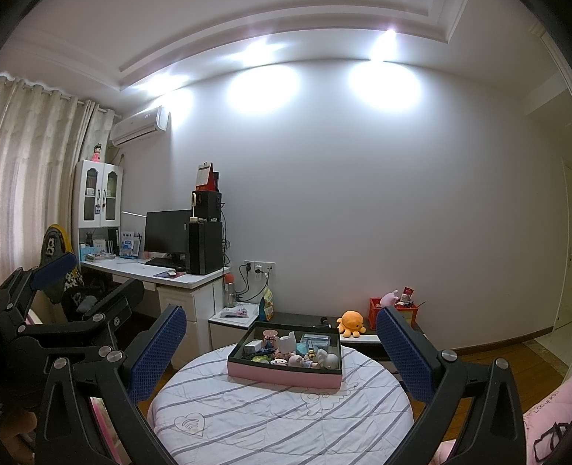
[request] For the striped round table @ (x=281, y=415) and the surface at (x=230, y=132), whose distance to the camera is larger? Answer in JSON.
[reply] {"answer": "surface at (x=230, y=132)"}
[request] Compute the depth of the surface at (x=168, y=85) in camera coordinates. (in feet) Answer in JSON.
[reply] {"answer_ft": 6}
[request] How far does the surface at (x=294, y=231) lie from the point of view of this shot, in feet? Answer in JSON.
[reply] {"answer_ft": 5}
